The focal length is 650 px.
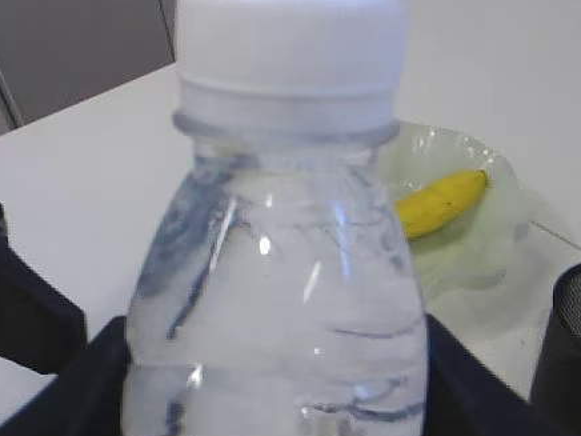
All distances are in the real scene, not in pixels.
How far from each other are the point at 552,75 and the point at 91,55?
1.157 metres

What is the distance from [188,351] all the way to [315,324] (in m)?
0.019

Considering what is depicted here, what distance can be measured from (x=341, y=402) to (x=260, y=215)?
0.095 ft

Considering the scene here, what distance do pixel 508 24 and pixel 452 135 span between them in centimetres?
35.8

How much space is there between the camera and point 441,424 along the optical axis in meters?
0.094

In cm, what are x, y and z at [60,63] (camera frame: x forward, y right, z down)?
(154.5, -54.9, -37.0)

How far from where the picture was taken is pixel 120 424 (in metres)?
0.097

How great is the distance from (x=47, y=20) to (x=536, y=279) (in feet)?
4.255

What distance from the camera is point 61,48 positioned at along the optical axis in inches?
60.33

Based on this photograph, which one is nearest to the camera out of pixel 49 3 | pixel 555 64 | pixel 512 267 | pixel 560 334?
pixel 560 334

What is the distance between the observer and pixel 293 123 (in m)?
0.091

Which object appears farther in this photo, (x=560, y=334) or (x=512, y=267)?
(x=512, y=267)

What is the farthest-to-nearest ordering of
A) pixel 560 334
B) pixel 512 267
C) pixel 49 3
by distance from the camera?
1. pixel 49 3
2. pixel 512 267
3. pixel 560 334

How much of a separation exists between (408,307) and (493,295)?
1.564 ft

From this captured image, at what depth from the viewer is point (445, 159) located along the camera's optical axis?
63.1cm

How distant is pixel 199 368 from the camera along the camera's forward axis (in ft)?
0.314

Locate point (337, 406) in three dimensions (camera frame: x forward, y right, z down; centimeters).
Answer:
(9.4, 0.7, 2.7)

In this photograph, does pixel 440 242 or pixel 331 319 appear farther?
pixel 440 242

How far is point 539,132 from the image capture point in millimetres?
709

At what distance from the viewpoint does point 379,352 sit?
9.5cm

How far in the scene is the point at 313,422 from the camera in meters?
0.094

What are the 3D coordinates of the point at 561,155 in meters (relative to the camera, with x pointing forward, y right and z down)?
(0.675, 0.276, -0.064)

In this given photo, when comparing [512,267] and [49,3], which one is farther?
[49,3]
